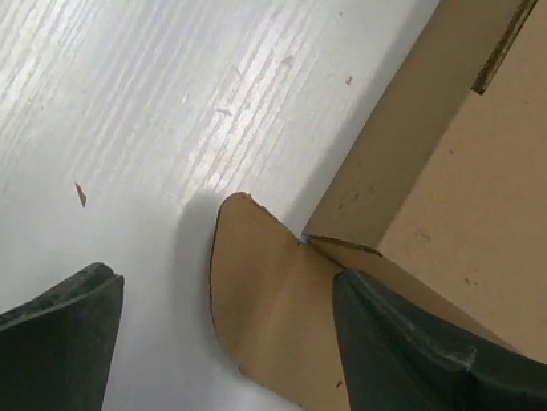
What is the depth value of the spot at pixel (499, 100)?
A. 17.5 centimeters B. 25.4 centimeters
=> A. 17.5 centimeters
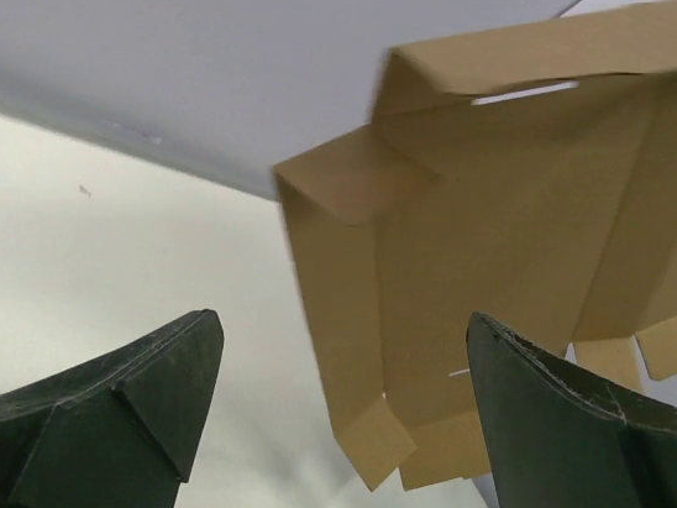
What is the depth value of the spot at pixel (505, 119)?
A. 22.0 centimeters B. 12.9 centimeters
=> A. 22.0 centimeters
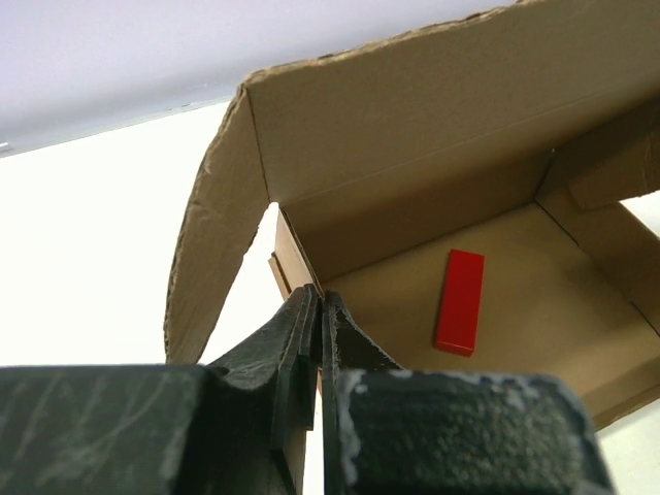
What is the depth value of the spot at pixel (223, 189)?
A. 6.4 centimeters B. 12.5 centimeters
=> B. 12.5 centimeters
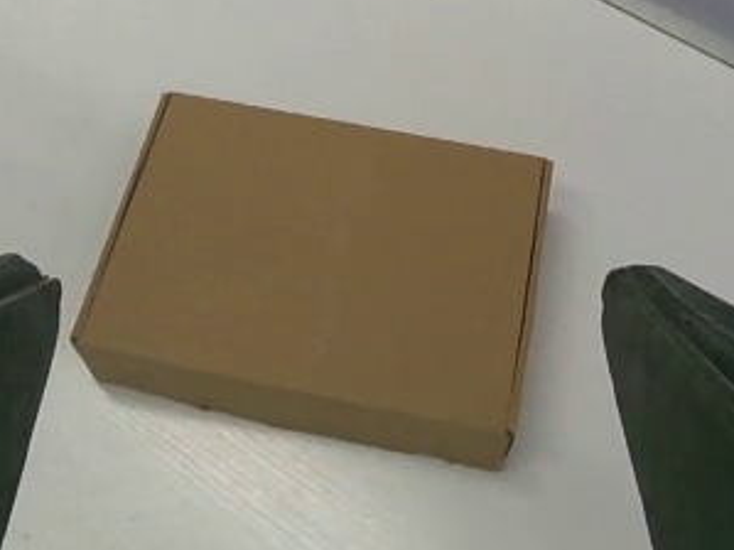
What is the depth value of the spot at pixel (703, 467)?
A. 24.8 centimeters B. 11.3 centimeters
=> B. 11.3 centimeters
